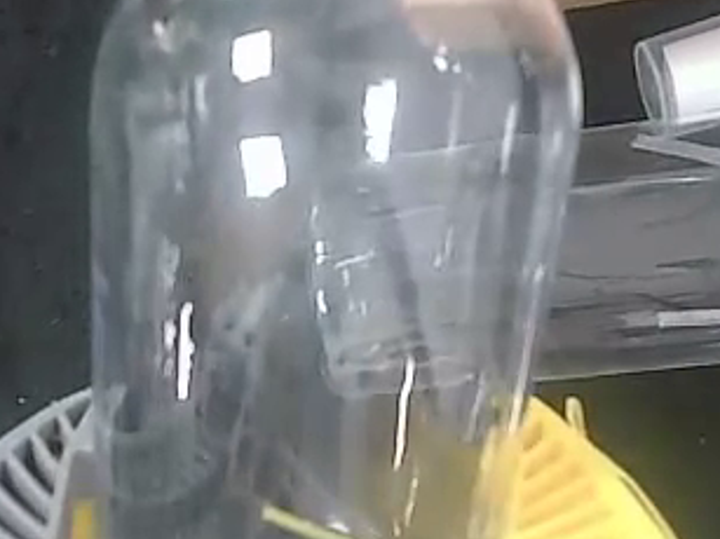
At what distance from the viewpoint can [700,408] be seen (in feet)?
0.673

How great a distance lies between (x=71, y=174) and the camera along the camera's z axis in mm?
221

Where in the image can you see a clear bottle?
(331, 165)

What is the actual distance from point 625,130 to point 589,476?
10.0cm

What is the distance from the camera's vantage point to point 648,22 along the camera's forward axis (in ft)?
0.675

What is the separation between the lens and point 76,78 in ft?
0.727

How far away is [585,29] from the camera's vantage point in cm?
20.7

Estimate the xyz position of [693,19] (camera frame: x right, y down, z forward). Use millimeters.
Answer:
(61, -46, 203)

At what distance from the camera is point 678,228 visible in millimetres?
184

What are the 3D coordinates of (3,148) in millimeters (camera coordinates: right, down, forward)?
(-77, -26, 224)

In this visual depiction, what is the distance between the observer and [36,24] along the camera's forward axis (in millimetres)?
223

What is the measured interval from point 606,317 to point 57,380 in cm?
11.2

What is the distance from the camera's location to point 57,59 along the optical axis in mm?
222
